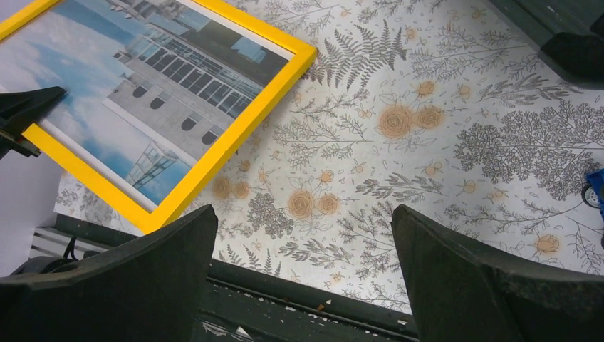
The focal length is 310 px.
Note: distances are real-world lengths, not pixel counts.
Distance of the point at <184, 108> relative to the point at <511, 263>?
~16.8 in.
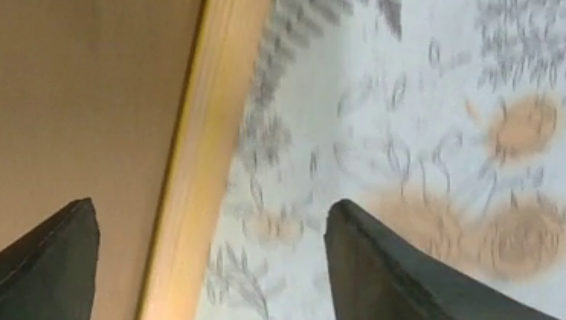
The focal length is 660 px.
Distance of the point at <141, 136> relative to the point at <542, 211>?
~5.2 in.
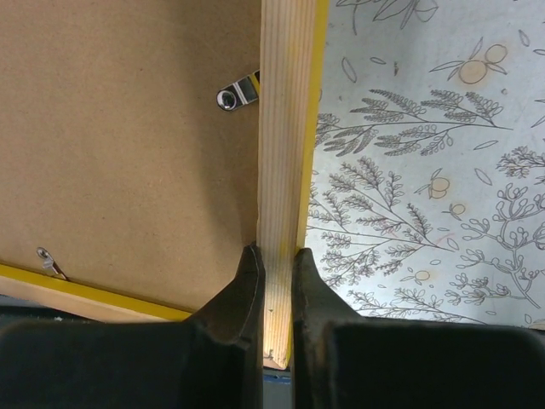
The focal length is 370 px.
Distance of the point at <179, 383> relative to the point at <280, 87>?
~3.5 in.
